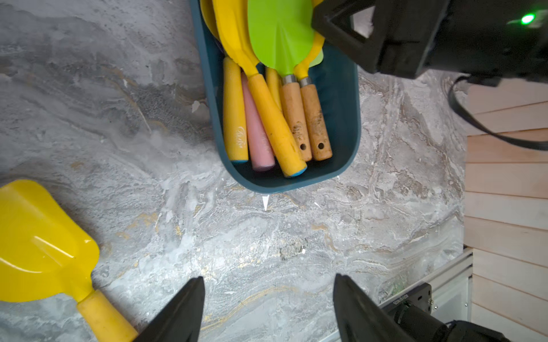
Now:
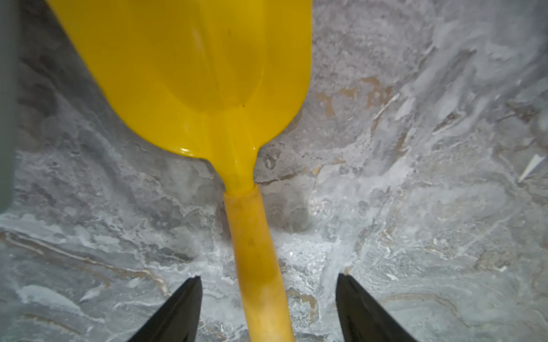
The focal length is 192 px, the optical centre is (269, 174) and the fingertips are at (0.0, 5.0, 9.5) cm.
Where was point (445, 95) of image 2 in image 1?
[187, 201]
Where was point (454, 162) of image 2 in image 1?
[217, 221]
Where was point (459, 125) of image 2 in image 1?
[206, 207]
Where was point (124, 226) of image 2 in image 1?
out of view
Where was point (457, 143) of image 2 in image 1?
[211, 214]
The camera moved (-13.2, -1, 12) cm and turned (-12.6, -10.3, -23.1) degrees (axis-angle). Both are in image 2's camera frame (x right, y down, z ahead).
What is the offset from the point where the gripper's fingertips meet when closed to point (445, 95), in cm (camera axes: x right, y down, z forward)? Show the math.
In image 1: (187, 201)
Lens distortion: small
With the camera's turn undone = (187, 201) rotated by (12.6, 10.3, 23.1) degrees = (228, 133)
Parallax in x = 228 - 445 = -217 px
Pixels from centre = 228 - 269 = -41 px
Depth = (focal length · move right - pixels from centre · move ahead) / parallax = (192 · (-13.2) - (-41) · 12) / (-217) = (-2534.4 - (-492)) / (-217) = -2042.4 / (-217) = 9.4 cm
Right of the camera ≈ 8.7 cm
Down from the camera ≈ -3.7 cm
Offset = (right, down, depth) - fingertips = (8.7, -3.7, 9.4) - (0.0, 5.0, 9.5) = (8.7, -8.7, -0.1) cm
Between the fingers? no
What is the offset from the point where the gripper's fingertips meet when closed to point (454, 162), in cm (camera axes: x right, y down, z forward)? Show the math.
In image 1: (217, 221)
Lens distortion: small
With the camera's turn undone = (217, 221) rotated by (12.6, 10.3, 23.1) degrees = (247, 162)
Parallax in x = 247 - 454 = -207 px
Pixels from centre = 247 - 269 = -22 px
Depth = (focal length · move right - pixels from centre · move ahead) / parallax = (192 · (-13.2) - (-22) · 12) / (-207) = (-2534.4 - (-264)) / (-207) = -2270.4 / (-207) = 11.0 cm
Right of the camera = (x - centre x) · depth / focal length = (454 - 269) · 11.0 / 192 = 10.6 cm
Down from the camera = (y - centre y) · depth / focal length = (162 - 174) · 11.0 / 192 = -0.7 cm
Offset = (right, down, depth) - fingertips = (10.6, -0.7, 11.0) - (0.0, 5.0, 9.5) = (10.6, -5.7, 1.5) cm
Between the fingers? no
